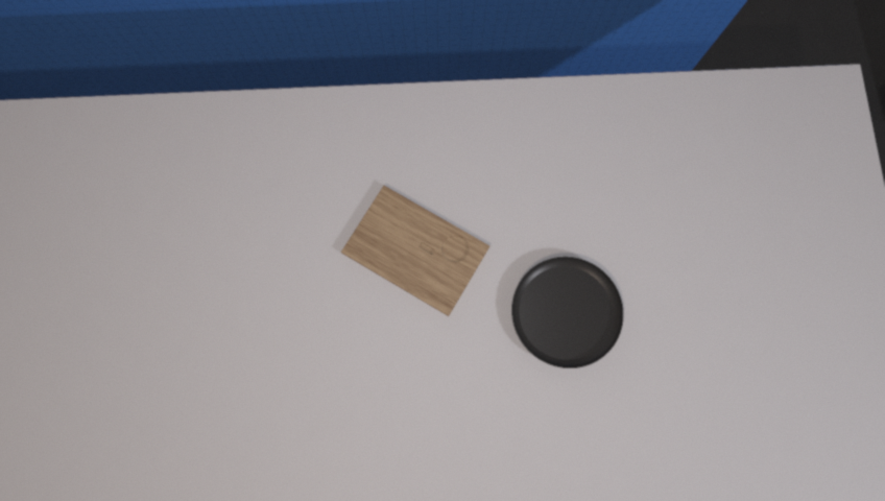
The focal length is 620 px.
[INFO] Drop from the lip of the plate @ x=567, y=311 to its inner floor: 0.4 inches
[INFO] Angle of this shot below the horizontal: 78 deg
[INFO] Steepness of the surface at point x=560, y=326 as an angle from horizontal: 0 deg
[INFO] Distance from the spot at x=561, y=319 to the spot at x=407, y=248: 8.4 inches
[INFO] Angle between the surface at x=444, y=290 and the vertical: 90 deg
